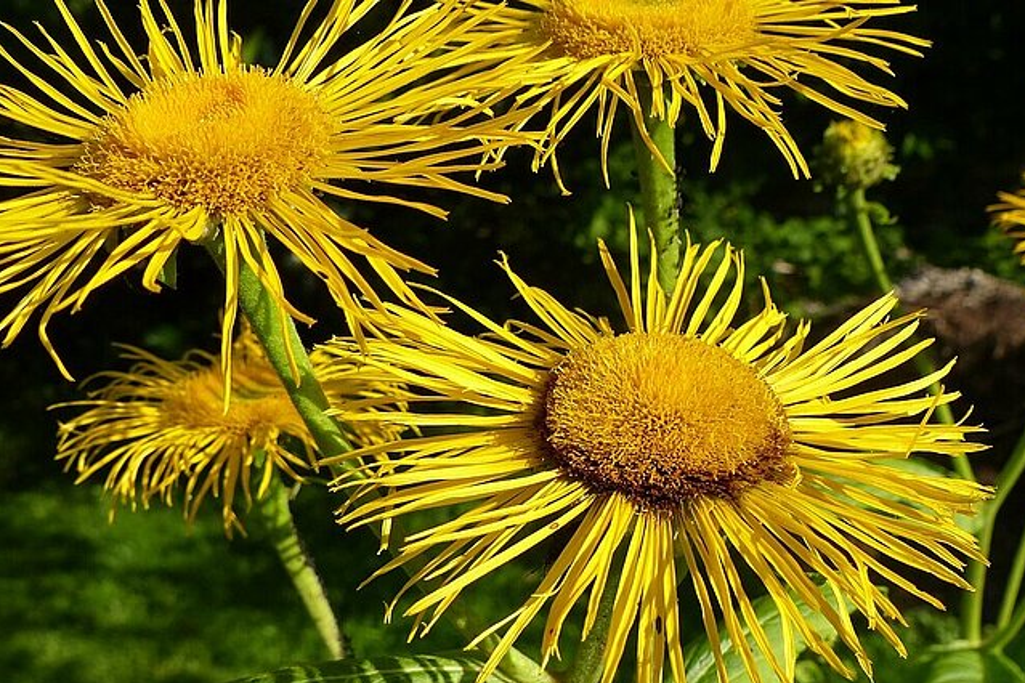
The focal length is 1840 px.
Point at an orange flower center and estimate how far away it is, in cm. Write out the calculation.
Location: (212, 143)
Edge pixels: (84, 153), (334, 127)
Apparent span = sqrt((334 - 84)^2 + (153 - 127)^2) = 251 px
True span: about 4.6 cm
Distance = focal length * true span / apparent span = 1840 * 4.6 / 251 = 33.7 cm
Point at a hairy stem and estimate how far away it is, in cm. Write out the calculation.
Location: (316, 404)
Edge pixels: (207, 244), (525, 680)
Apparent span = sqrt((525 - 207)^2 + (680 - 244)^2) = 540 px
True span: about 9.6 cm
Distance = focal length * true span / apparent span = 1840 * 9.6 / 540 = 32.7 cm
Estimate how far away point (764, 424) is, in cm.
33.8
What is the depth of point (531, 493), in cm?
33.7
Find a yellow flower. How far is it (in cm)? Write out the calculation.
Location: (194, 430)
Edge pixels: (60, 436), (397, 430)
Apparent span = sqrt((397 - 60)^2 + (436 - 430)^2) = 337 px
True span: about 7.8 cm
Distance = focal length * true span / apparent span = 1840 * 7.8 / 337 = 42.6 cm
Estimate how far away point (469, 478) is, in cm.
33.6
